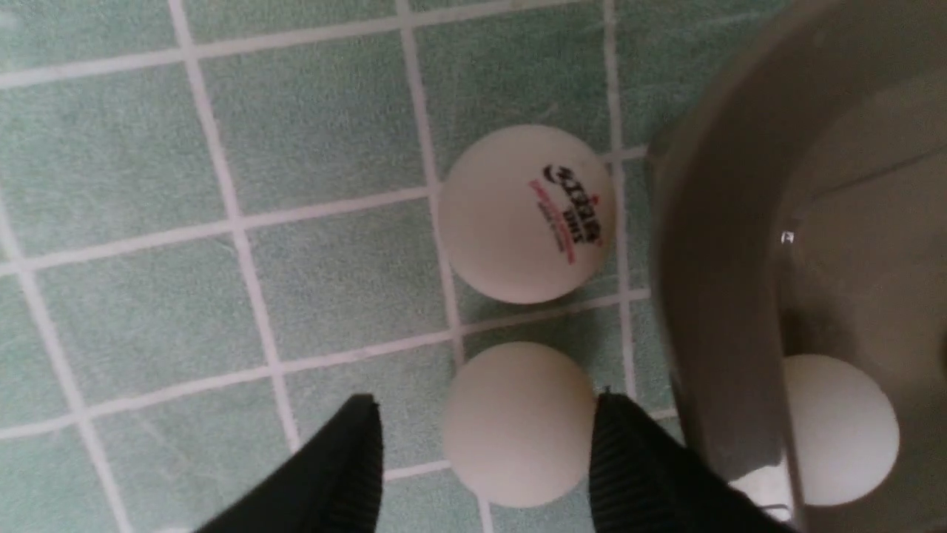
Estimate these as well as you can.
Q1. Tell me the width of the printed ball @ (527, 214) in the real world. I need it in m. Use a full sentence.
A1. The physical width of the printed ball @ (527, 214) comes out to 0.04m.

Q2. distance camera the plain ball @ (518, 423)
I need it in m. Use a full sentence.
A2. The camera sees the plain ball @ (518, 423) at a depth of 0.15m.

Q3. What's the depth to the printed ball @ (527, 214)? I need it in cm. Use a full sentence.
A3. The printed ball @ (527, 214) is at a depth of 13cm.

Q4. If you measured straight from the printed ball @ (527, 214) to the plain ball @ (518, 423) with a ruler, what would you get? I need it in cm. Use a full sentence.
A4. Measured point to point, the printed ball @ (527, 214) and the plain ball @ (518, 423) are 5cm apart.

